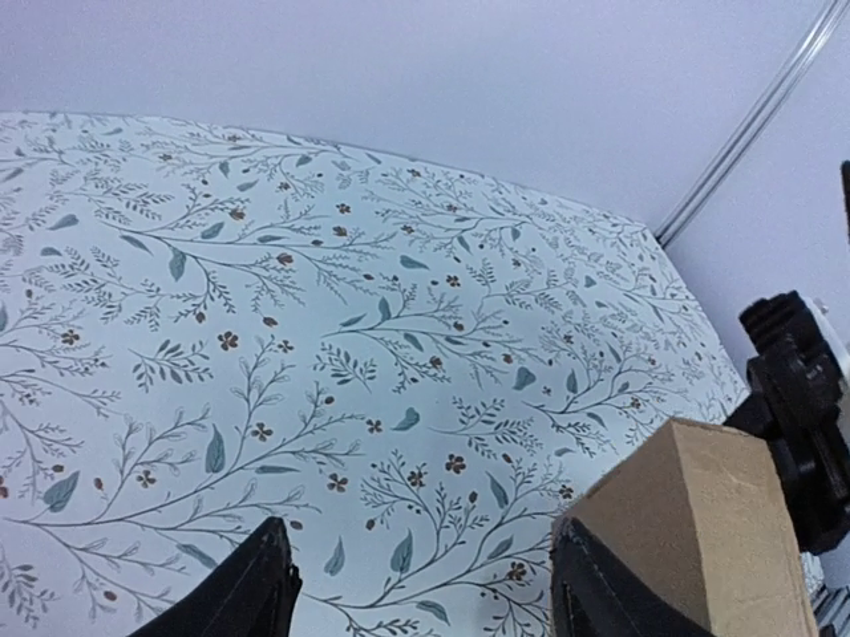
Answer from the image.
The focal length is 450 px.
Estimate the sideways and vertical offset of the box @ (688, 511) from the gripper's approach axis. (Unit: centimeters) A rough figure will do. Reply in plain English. To center the box @ (688, 511) on the tool axis, the gripper moves 9 cm to the right and 3 cm down.
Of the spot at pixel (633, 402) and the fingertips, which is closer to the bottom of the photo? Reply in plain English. The fingertips are nearer the bottom of the photo than the spot at pixel (633, 402).
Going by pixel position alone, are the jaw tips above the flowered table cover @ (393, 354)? No.
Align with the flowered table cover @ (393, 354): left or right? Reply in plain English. Measured against the claw, the flowered table cover @ (393, 354) lies left.
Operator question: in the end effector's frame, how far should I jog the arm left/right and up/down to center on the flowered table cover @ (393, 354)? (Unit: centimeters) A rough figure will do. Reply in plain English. The in-plane displacement from the gripper axis to the flowered table cover @ (393, 354) amounts to 2 cm to the left and 11 cm down.
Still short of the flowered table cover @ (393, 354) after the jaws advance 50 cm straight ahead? No
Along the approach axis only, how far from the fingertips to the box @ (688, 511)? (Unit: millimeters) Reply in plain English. In the gripper's forward direction, the gap from the tips to the box @ (688, 511) measures 25 mm.
